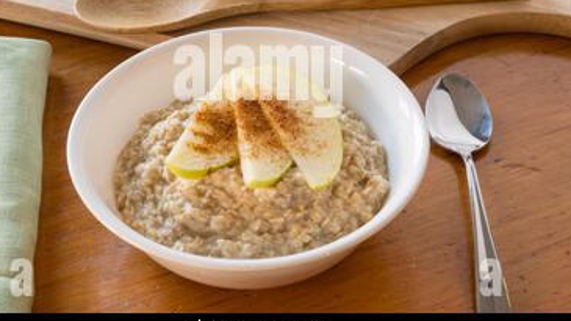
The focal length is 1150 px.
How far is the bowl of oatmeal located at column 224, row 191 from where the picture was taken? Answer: The bowl of oatmeal located at column 224, row 191 sits about 48.1 centimetres away.
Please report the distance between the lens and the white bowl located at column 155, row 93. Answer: Its depth is about 53.0 centimetres.
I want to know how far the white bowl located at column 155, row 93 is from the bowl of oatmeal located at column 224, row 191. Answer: Around 7.3 centimetres.
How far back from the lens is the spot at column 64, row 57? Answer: Close to 60.1 centimetres.
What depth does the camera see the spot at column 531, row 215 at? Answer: 50.8 centimetres, roughly.
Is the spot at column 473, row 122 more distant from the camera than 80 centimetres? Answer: No
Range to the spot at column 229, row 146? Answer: That's 49.2 centimetres.
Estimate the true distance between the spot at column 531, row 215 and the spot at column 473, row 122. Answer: Roughly 5.7 centimetres in a straight line.
